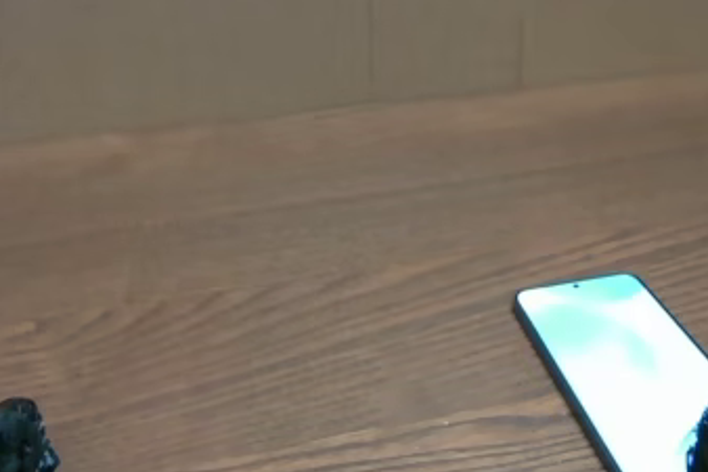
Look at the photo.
Work out how far left or right the phone is from the claw. (Unit: mm) Leave out the unit. Use signs: + is right.

+120

Robot, how far forward along the approach axis is the phone from your fingertips (mm)? Leave out the unit.

176

